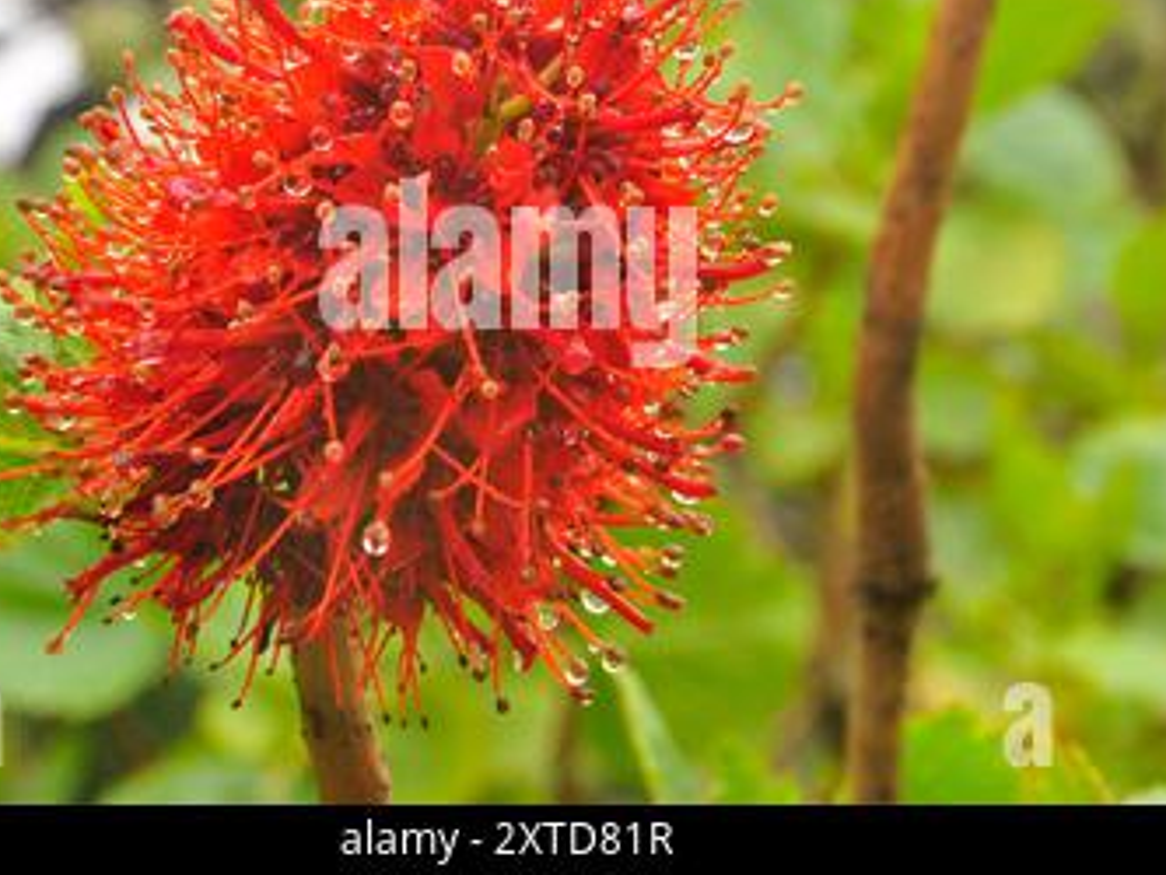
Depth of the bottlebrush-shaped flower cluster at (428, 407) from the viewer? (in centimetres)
about 33.0 cm
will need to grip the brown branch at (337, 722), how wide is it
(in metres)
about 0.007 m
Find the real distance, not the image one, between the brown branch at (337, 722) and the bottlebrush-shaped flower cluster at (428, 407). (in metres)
about 0.035 m
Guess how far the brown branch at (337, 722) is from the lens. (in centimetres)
about 33.5 cm
